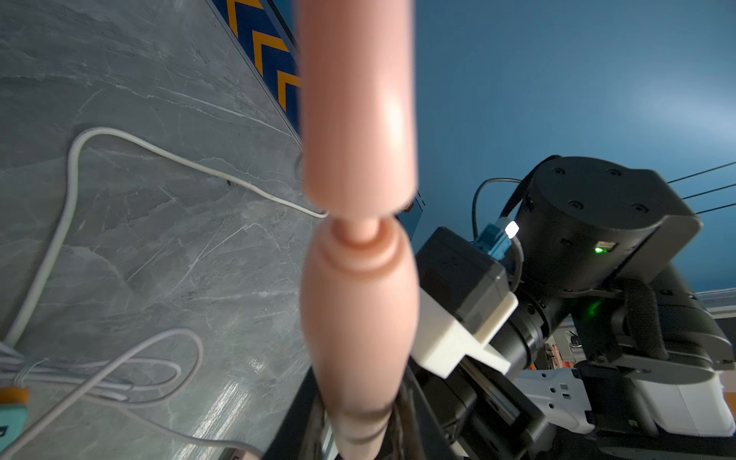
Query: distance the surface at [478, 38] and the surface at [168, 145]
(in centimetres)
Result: roughly 49.2cm
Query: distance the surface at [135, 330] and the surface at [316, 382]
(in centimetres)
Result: roughly 28.8cm
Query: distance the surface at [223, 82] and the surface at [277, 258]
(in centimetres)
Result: roughly 29.6cm
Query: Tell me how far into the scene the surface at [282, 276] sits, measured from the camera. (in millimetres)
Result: roughly 417mm
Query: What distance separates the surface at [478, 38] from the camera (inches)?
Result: roughly 16.6in
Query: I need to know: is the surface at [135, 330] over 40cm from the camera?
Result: no
